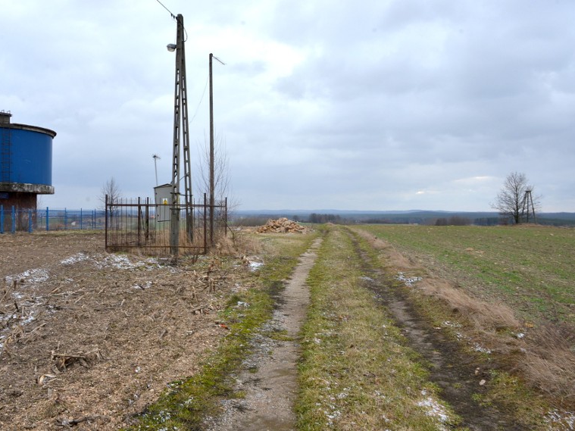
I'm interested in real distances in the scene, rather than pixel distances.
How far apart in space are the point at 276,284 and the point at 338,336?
5274mm

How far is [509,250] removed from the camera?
25385mm

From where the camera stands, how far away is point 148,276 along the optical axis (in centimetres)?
1175

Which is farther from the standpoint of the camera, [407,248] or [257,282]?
[407,248]

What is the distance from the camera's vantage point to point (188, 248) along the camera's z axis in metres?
16.6

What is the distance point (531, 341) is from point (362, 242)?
945 inches

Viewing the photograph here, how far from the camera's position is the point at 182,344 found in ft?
21.5

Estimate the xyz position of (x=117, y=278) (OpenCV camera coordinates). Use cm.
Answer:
(-422, 156, 1098)

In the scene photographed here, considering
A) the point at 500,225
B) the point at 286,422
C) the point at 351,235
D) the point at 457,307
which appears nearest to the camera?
the point at 286,422

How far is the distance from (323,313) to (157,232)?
36.6 ft

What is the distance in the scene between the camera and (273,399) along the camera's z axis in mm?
4951

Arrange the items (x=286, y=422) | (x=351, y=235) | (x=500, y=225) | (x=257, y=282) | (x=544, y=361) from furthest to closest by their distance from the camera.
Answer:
(x=500, y=225), (x=351, y=235), (x=257, y=282), (x=544, y=361), (x=286, y=422)

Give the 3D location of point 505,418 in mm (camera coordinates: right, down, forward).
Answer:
(2295, 2137, 4709)

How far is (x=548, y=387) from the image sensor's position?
5.08m

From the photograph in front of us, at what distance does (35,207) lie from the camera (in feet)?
99.8

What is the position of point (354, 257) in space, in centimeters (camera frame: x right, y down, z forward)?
(299, 191, 2001)

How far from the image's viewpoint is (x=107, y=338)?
6522 mm

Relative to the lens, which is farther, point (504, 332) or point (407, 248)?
point (407, 248)

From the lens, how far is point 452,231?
171ft

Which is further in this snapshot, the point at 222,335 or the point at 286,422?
the point at 222,335

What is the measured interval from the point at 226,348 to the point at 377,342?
7.80 feet

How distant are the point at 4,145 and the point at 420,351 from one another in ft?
96.6

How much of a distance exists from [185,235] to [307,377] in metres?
12.7
